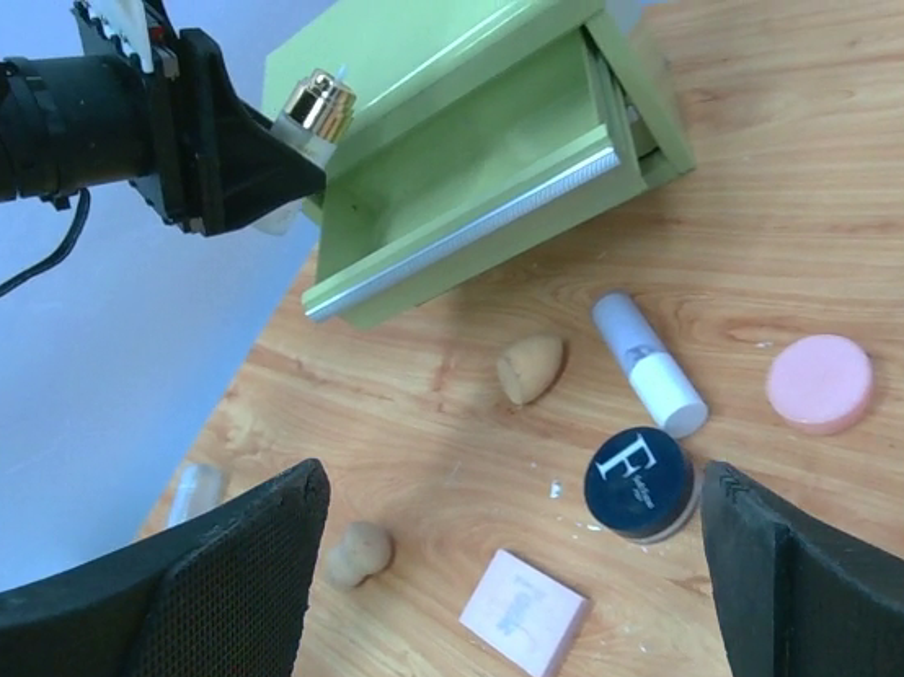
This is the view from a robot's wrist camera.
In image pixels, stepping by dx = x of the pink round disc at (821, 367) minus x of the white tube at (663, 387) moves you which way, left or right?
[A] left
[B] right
B
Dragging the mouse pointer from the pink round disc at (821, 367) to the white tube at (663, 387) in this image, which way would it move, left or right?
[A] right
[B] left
B
